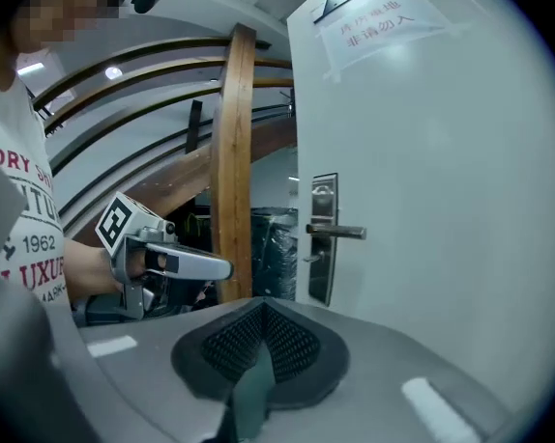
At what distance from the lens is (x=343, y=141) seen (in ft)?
0.99

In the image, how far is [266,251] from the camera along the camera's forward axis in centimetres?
114.1

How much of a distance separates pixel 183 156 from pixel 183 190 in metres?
0.17

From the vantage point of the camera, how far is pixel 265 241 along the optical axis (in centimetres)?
113.7

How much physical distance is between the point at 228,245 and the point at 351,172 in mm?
537

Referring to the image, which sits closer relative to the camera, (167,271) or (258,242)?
(167,271)

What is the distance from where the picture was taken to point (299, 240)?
433 mm

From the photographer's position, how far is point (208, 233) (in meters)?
1.11

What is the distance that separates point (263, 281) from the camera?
1.18m

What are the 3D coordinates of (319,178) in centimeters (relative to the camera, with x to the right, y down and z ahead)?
(10.7, -11.0, 35.9)

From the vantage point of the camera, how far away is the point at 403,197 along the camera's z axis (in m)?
0.21

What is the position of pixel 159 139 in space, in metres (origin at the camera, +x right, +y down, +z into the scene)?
(-1.521, -1.098, 1.442)

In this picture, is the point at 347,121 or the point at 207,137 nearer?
the point at 347,121

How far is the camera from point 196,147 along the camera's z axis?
1722 millimetres

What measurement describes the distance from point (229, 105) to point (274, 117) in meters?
2.50

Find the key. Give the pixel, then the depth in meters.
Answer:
(312, 259), 0.377 meters

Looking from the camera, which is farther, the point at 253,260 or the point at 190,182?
the point at 253,260

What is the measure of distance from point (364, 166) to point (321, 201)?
0.13 metres

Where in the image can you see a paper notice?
(367, 26)
